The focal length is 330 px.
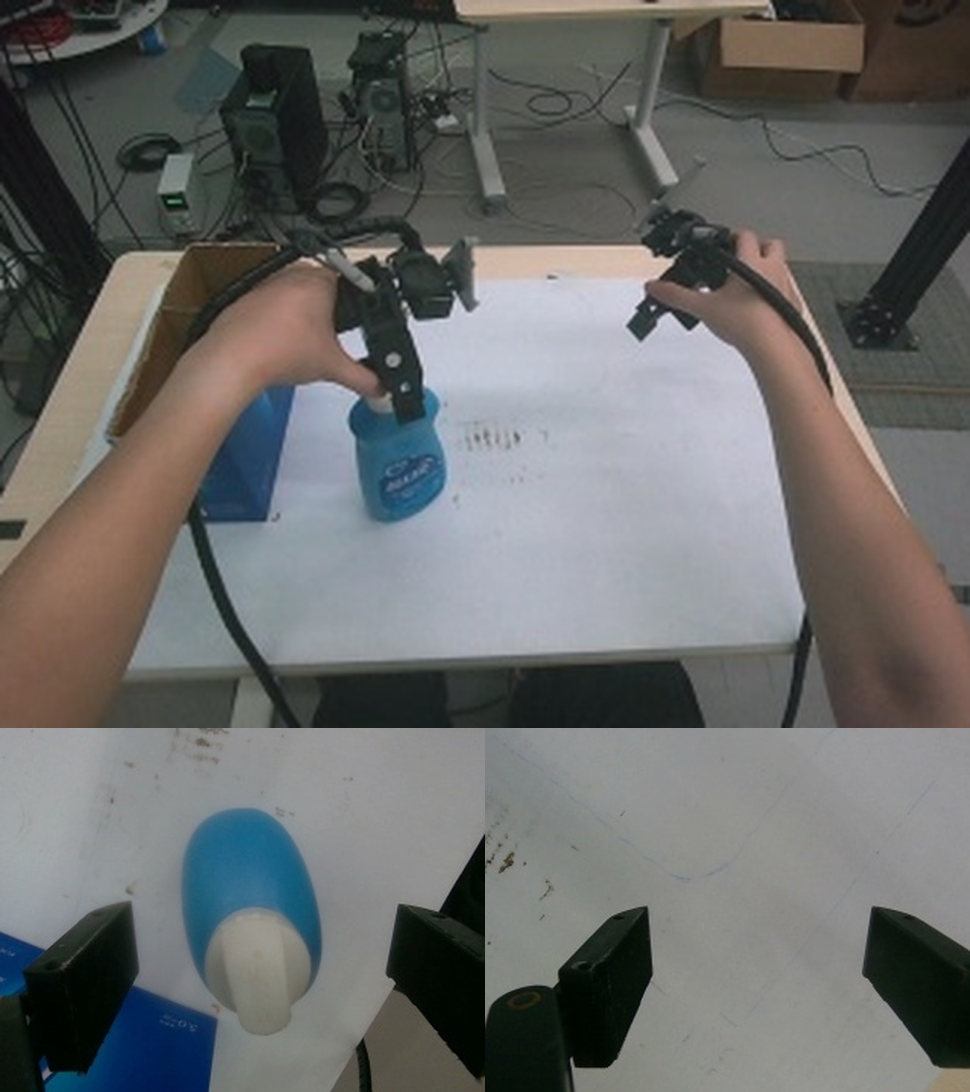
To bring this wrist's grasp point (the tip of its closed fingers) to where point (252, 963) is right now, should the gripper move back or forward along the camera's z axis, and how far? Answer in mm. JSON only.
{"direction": "back", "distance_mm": 21}

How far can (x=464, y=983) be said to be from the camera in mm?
76

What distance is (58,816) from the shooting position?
10.51 inches

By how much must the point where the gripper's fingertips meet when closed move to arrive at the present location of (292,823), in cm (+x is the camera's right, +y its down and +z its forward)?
(3.6, -7.9, 15.7)

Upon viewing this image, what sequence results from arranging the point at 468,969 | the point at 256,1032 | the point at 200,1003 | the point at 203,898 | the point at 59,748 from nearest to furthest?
the point at 468,969
the point at 256,1032
the point at 203,898
the point at 59,748
the point at 200,1003

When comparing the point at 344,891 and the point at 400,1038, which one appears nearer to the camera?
the point at 344,891

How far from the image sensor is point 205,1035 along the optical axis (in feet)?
0.933

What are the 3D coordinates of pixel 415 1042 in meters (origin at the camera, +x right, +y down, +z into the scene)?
(0.538, 0.412, 1.035)

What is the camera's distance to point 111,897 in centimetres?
28.5

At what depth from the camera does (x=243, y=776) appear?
261mm

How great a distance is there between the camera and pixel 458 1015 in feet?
0.256

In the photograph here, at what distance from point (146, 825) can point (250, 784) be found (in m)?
0.092

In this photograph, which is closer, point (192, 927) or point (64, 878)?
point (192, 927)

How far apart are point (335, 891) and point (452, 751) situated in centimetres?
13.7

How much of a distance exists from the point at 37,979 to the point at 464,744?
31.9cm

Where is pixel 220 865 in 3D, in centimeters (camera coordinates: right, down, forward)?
(-0.8, -1.7, 12.3)

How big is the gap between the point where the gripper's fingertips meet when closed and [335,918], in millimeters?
194

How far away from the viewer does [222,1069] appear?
33.1cm

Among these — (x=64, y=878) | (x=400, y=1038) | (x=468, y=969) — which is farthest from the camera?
(x=400, y=1038)

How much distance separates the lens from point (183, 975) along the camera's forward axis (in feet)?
1.000

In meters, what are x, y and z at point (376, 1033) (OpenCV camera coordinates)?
(0.412, 0.381, 1.024)

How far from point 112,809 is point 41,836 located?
0.067m

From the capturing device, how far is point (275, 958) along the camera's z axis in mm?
93

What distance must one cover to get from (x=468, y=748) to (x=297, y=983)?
0.878 feet

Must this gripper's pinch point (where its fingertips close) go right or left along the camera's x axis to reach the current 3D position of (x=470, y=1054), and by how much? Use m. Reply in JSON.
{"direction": "right", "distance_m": 0.046}

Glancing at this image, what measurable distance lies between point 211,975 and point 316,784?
211mm

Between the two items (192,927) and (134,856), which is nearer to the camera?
(192,927)
